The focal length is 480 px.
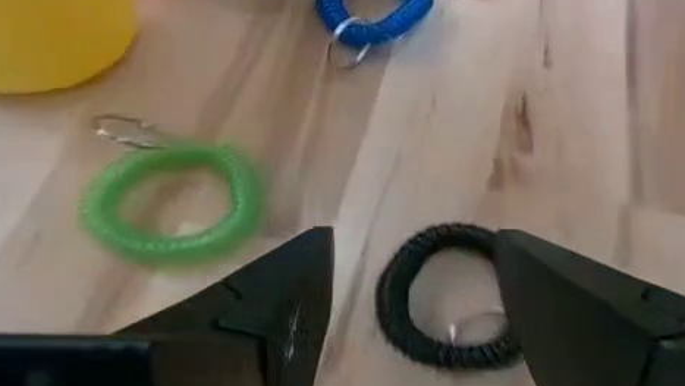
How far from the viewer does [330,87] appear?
0.681ft

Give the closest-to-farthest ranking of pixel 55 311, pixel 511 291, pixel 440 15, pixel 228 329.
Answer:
pixel 228 329 → pixel 511 291 → pixel 55 311 → pixel 440 15

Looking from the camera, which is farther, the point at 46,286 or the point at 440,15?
the point at 440,15

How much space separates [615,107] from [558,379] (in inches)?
6.91

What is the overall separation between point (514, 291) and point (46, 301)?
0.152m

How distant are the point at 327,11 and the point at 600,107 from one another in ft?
0.436

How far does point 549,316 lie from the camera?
3.08 inches

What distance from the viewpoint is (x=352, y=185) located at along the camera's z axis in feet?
0.615

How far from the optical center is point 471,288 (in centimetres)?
17.2

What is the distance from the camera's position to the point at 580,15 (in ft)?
0.774

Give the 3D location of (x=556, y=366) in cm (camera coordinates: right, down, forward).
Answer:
(3.6, 2.9, 7.7)

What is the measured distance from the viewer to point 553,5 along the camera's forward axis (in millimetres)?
239

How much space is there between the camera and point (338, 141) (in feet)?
0.643

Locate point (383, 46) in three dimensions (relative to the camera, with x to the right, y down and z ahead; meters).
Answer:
(0.019, -0.068, 0.219)

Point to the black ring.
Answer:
(446,297)

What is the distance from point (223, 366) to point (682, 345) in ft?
0.169

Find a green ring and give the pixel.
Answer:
[172,200]

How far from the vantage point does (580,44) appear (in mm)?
227
